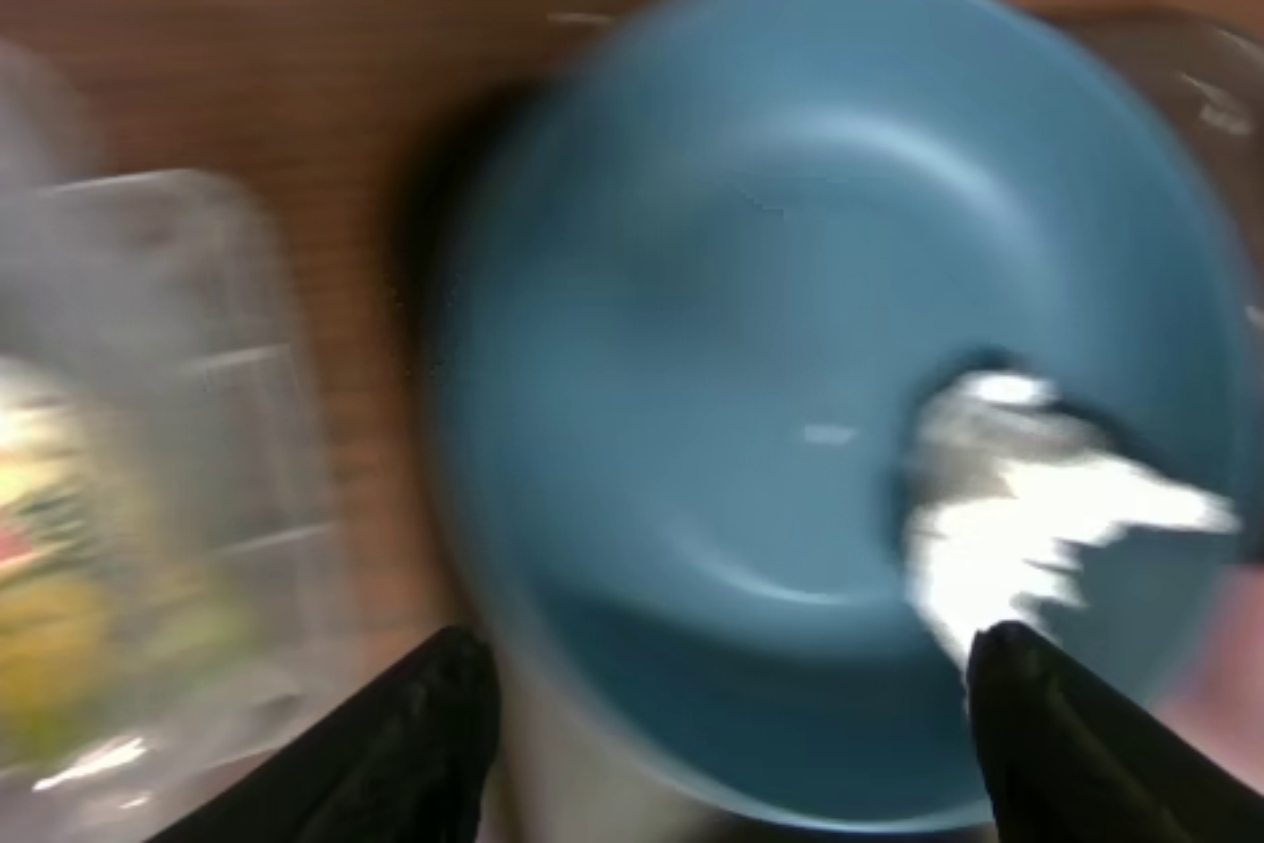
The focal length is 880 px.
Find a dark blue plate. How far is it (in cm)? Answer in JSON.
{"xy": [841, 194], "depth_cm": 25.6}
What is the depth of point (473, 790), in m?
0.089
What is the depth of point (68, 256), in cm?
20.8
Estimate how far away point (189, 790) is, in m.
0.203
